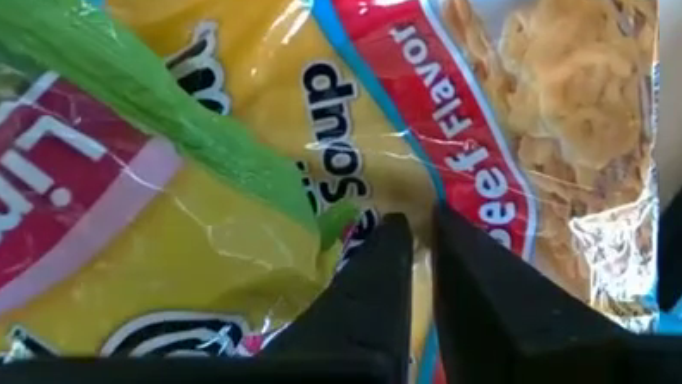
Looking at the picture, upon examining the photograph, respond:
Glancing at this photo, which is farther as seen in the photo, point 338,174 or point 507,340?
point 338,174

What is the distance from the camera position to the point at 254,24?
0.310ft

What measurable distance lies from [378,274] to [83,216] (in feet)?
0.156

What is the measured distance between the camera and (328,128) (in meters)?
0.100

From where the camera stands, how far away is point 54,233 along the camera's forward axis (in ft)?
0.292

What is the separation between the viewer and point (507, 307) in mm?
67

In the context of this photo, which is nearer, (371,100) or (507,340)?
(507,340)

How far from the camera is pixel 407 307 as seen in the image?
71 mm

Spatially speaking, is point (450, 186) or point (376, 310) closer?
point (376, 310)

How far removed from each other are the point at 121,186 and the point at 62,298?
0.066 feet

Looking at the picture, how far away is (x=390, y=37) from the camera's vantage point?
98 mm

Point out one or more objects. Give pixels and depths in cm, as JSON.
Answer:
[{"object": "yellow packet", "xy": [236, 99], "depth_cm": 9.6}]

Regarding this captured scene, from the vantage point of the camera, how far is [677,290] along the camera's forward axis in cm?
15.0

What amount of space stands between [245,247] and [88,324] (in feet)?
0.090

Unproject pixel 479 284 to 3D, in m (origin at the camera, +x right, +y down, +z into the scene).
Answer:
(0.018, 0.012, 0.074)

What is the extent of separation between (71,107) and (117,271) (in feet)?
0.088

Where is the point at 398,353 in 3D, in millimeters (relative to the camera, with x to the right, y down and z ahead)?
(6, 18, 63)

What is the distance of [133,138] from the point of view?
8.9cm
